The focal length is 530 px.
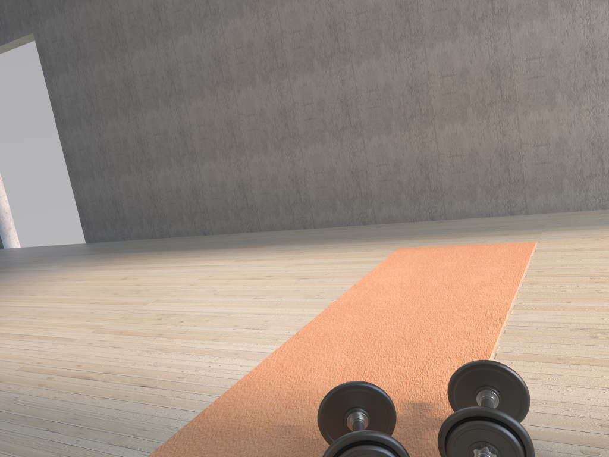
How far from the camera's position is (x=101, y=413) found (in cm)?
161

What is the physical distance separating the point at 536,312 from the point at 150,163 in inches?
145

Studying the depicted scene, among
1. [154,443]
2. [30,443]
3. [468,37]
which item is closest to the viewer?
[154,443]

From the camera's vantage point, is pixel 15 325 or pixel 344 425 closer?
pixel 344 425

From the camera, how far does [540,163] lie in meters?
3.15

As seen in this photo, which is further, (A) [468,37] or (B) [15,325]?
(A) [468,37]

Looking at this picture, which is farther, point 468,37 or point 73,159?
point 73,159

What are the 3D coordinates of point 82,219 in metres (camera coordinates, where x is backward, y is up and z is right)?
(-5.28, 0.09, -2.22)

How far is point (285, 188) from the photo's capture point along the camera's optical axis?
13.3 ft

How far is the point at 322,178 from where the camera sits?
387 cm

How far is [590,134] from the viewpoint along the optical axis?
9.80 ft

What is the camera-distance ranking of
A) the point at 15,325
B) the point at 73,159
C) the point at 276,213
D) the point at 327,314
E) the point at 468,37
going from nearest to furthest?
1. the point at 327,314
2. the point at 15,325
3. the point at 468,37
4. the point at 276,213
5. the point at 73,159

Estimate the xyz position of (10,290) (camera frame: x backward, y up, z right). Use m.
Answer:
(-3.66, -0.43, -2.04)

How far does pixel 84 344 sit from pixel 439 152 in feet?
7.77

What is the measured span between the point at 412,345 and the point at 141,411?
0.86 meters

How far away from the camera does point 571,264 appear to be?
2.22 meters

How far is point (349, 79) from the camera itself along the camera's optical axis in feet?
11.8

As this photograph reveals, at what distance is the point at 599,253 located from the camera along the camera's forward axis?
7.51 feet

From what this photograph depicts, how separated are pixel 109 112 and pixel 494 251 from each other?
3.64 meters

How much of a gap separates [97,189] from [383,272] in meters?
3.51

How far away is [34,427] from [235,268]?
1.66 meters

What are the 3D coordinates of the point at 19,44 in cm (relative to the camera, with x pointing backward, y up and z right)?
(-530, 185, -286)

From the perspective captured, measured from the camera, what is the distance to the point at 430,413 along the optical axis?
1.31 m
